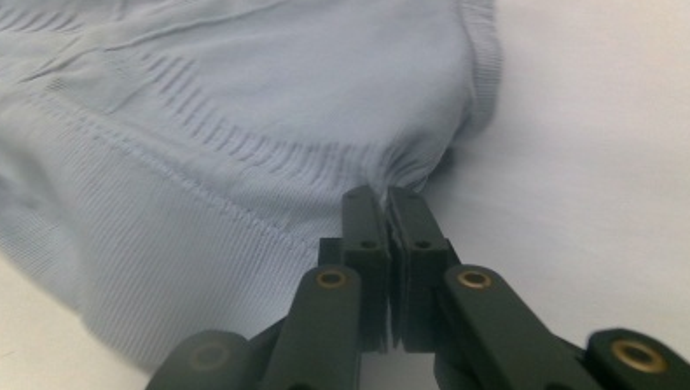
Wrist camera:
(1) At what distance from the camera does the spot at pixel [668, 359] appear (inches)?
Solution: 2
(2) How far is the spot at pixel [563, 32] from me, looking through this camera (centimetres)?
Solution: 18
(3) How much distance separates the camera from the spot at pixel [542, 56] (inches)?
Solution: 7
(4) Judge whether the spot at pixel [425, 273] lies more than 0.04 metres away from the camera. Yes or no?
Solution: yes
